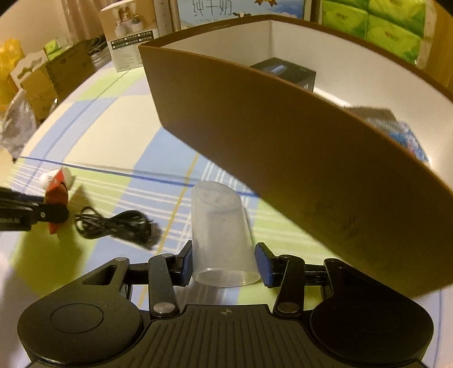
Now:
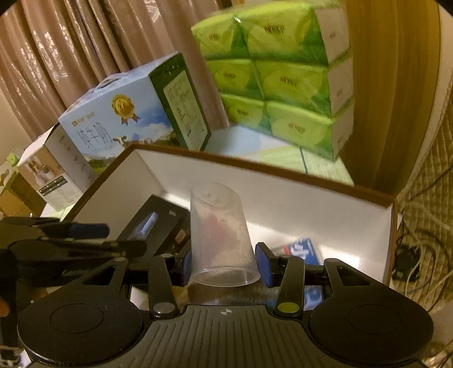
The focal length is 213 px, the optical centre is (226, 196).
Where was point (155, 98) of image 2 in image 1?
out of view
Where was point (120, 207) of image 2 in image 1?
[242, 53]
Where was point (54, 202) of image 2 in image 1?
[121, 59]
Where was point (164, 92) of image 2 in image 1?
out of view
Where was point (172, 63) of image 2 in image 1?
out of view
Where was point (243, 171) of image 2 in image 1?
[379, 56]
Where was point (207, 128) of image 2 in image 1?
hidden
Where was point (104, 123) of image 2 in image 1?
out of view
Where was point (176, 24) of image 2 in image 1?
out of view
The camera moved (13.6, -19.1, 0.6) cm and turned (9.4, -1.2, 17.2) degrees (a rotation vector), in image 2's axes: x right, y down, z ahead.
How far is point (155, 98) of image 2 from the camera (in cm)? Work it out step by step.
Match in image 1: out of view, so can't triangulate
Estimated depth ≈ 27.4 cm
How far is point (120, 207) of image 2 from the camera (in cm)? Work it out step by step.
Match in image 1: (242, 53)
Lens distortion: too large to triangulate
Estimated depth ≈ 30.2 cm
